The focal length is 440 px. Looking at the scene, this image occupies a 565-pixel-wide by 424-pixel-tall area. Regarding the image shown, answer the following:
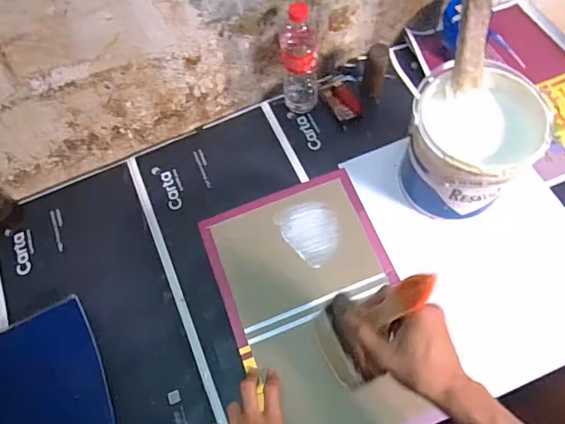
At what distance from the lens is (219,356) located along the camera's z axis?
2.300 ft

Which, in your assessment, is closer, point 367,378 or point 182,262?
point 367,378

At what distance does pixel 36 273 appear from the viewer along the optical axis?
79.2cm

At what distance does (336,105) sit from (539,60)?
17.51 inches

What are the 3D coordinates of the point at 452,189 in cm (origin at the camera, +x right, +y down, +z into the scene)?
(25.6, -3.4, 66.5)

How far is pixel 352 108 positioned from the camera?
848 millimetres

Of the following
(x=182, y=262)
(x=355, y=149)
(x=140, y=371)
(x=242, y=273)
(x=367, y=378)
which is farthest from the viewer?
(x=355, y=149)

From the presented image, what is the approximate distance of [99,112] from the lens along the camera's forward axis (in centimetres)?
78.4

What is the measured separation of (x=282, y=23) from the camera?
0.769 metres

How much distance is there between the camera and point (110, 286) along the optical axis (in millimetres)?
768

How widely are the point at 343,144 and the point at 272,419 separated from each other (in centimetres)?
52.9

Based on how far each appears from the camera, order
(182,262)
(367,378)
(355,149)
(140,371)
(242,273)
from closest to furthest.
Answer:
(367,378) < (242,273) < (140,371) < (182,262) < (355,149)

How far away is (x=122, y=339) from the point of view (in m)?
0.725

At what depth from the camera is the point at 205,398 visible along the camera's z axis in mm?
672

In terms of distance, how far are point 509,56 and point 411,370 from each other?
773mm

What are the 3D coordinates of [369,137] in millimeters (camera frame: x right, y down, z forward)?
(171, -145, 865)

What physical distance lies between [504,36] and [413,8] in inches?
9.36

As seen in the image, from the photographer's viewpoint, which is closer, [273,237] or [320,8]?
[273,237]

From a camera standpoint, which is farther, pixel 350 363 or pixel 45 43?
pixel 45 43

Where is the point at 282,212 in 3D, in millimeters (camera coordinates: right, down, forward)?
(1, 1, 646)

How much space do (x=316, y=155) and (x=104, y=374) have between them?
52.3 centimetres

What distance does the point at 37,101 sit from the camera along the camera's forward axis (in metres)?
0.715

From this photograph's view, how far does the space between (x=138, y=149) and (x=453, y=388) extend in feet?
2.371
